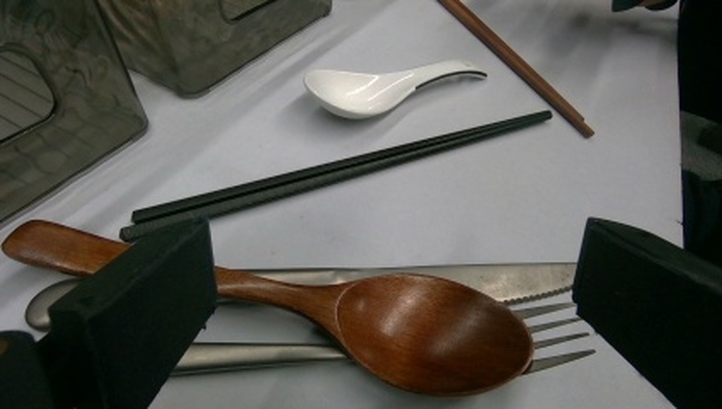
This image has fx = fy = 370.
Input: I'd like the distance from the camera to the fork located at (544, 328).
Output: 5.7 inches.
Input: the steel knife located at (511, 280) or the wooden spoon located at (409, 328) nearer to camera
Output: The wooden spoon.
Input: What's the camera depth reading for the point at (516, 45)?
Output: 11.5 inches.
Input: What's the depth to the point at (324, 384)?
Output: 4.9 inches.
